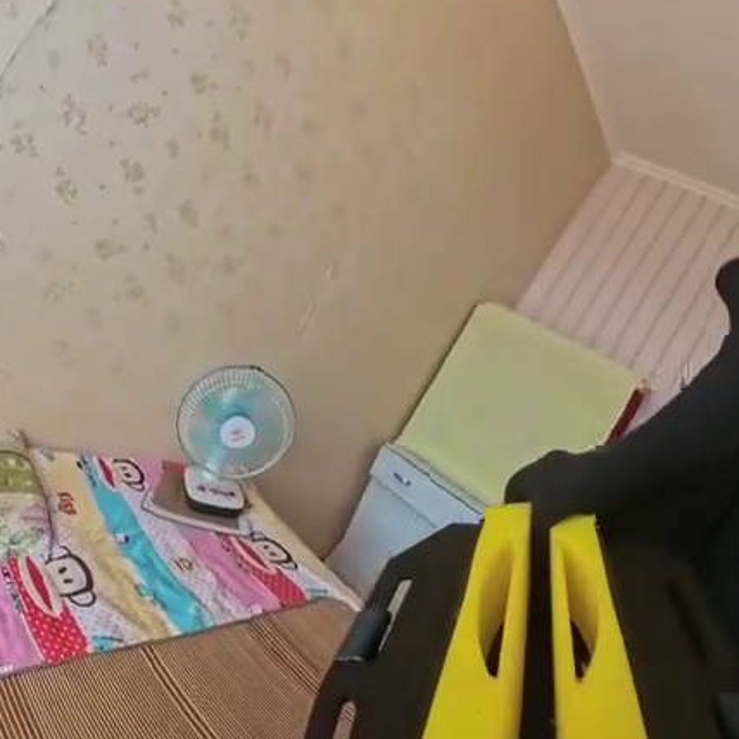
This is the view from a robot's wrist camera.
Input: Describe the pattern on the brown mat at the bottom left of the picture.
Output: Thin dark and tan stripes
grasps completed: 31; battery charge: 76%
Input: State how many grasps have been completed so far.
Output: So far, 31 grasps have been completed.
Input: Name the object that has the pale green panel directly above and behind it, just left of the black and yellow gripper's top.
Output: It is a white piece of furniture that looks like a cabinet or a box.
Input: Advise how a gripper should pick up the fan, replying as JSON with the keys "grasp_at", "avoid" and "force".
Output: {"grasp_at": "the base or the neck just above it", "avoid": "the wire cage and the blades", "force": "gentle but firm"}
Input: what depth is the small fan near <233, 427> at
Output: The estimated depth of the small fan near <233, 427> from the camera is 144 centimetres.
